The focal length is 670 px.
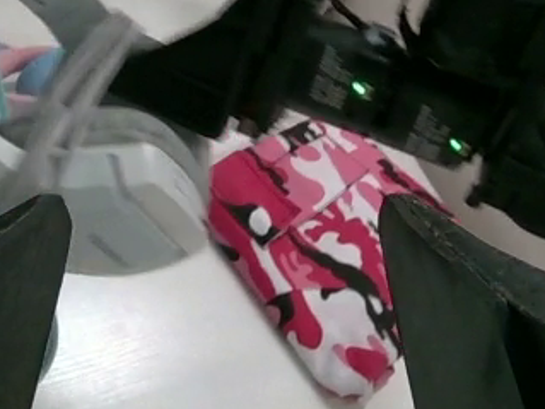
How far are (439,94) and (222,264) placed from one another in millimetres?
376

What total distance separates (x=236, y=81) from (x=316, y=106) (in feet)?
0.151

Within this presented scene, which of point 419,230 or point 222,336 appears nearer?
point 419,230

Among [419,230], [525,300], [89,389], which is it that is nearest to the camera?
[525,300]

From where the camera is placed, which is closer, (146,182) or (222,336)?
(146,182)

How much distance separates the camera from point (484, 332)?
3.53 inches

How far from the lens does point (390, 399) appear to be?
2.248 ft

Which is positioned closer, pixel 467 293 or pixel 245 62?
pixel 467 293

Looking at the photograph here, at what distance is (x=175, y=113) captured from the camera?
1.134ft

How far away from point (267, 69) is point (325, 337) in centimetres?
37.2

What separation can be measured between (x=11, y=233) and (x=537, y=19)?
259 mm

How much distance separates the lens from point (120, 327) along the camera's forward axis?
57.0cm

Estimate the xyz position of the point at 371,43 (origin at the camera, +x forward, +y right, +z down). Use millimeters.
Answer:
(339, 51, -83)

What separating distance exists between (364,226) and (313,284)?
109 mm

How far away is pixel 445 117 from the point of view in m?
0.340

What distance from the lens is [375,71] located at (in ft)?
1.105

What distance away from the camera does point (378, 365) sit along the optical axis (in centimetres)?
65.5

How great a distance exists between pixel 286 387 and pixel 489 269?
549 millimetres

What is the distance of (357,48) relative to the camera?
1.100 ft

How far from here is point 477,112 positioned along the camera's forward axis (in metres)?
0.335

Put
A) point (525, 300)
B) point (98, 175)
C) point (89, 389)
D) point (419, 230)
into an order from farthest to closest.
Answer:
1. point (89, 389)
2. point (98, 175)
3. point (419, 230)
4. point (525, 300)

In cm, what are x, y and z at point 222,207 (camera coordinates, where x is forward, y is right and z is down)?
(66.9, -5.0, 0.2)

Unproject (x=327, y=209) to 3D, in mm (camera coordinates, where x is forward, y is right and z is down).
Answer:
(739, 59, 4)
